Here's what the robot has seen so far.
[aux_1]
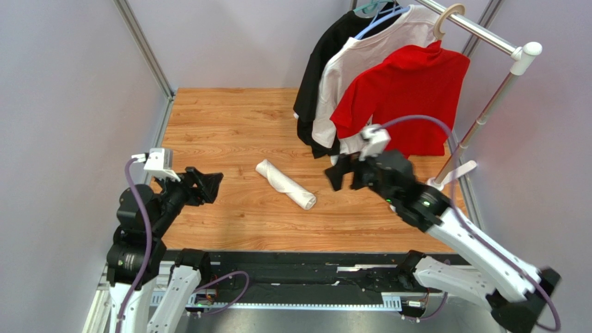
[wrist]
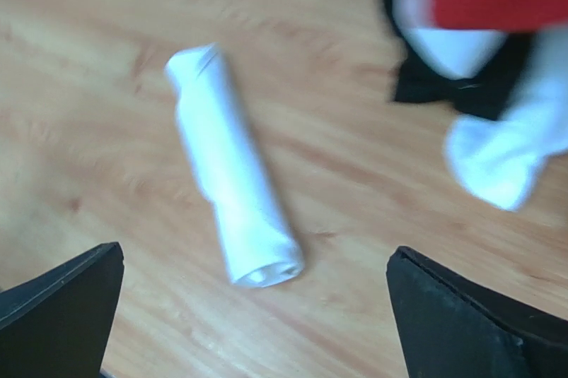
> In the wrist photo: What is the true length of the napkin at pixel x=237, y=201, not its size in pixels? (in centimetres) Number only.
24.5
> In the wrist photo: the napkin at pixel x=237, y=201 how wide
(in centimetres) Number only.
6.6
